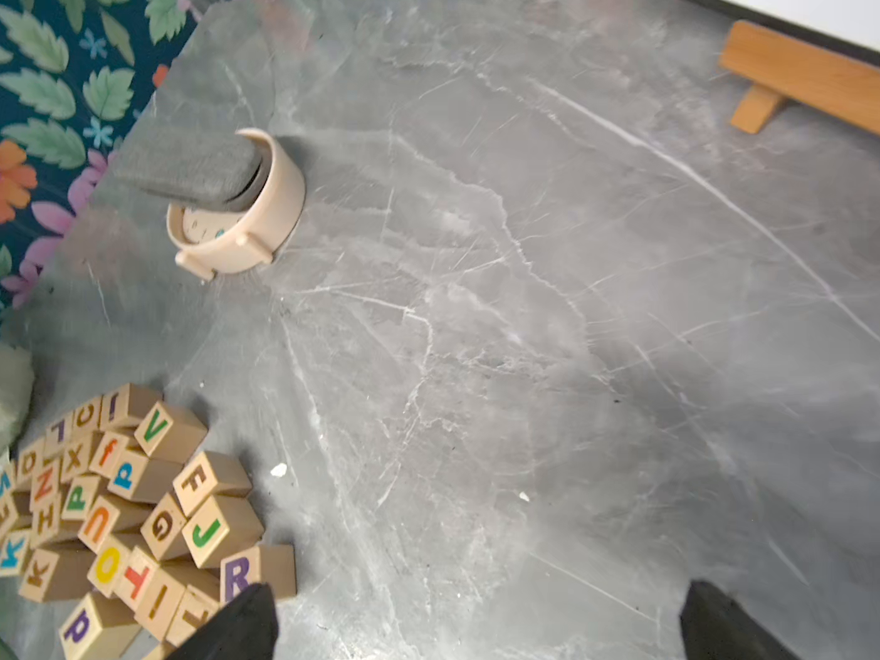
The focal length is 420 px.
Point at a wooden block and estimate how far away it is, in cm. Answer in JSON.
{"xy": [98, 630], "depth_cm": 26.7}
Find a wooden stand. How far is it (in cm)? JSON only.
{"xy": [830, 87], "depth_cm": 20.4}
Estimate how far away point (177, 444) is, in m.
0.32
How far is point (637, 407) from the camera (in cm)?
23.1
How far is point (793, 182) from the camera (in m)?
0.24
